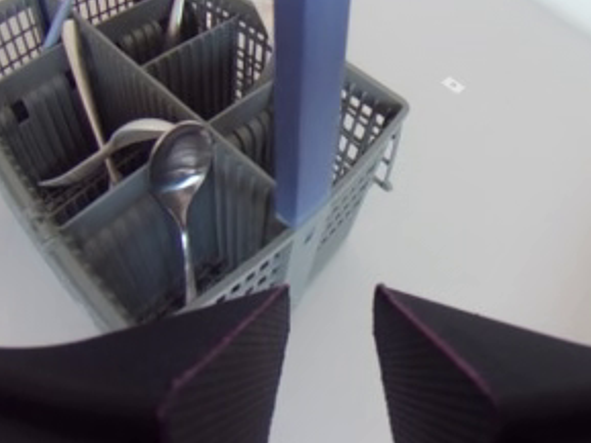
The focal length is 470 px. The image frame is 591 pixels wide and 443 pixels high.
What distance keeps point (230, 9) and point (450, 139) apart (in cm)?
20.7

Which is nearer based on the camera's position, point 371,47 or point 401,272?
point 401,272

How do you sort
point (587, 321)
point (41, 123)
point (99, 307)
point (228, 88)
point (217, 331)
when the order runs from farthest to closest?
point (587, 321) > point (228, 88) > point (41, 123) > point (99, 307) > point (217, 331)

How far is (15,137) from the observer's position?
212 millimetres

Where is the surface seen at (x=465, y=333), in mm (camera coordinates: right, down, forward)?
(27, 19, 70)

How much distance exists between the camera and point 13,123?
20.7cm

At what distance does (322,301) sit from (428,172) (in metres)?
0.131

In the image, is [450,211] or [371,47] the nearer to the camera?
[450,211]

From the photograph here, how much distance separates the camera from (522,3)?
1.630 feet

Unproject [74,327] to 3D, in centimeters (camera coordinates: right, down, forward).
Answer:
(-12.8, 6.3, 24.4)

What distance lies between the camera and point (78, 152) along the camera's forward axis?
24.9 cm

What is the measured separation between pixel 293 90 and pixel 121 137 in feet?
0.375

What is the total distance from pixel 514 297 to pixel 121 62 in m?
0.271

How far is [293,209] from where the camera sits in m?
0.147

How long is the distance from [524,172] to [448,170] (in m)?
0.070

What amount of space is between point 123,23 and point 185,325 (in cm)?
21.2

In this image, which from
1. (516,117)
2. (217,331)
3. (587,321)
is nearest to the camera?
(217,331)

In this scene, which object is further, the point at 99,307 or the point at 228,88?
the point at 228,88

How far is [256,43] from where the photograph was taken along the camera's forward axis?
229 millimetres

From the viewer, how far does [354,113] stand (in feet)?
0.679

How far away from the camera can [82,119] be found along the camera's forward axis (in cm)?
24.0

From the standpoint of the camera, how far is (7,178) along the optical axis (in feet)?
0.519

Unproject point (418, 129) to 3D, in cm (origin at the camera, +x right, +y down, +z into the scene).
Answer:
(9.6, -7.2, 35.2)
